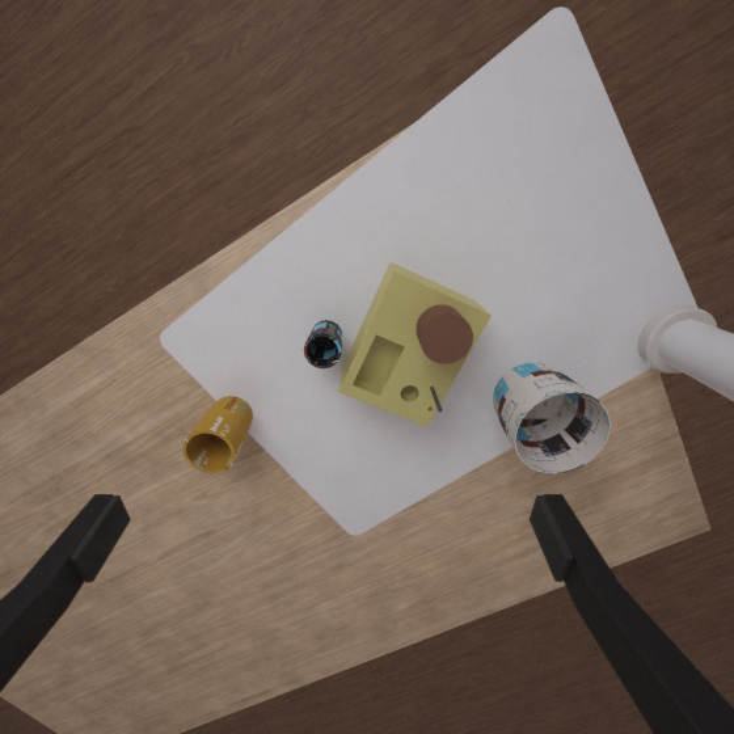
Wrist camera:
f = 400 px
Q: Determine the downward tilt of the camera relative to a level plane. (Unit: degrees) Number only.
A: 68
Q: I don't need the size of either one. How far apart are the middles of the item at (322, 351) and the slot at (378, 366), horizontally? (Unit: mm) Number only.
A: 67
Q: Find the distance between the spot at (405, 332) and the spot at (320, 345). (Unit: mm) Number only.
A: 131
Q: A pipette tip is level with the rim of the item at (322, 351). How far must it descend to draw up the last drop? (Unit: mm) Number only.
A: 57
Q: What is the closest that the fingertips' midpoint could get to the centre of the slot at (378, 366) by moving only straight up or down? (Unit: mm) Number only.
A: 103
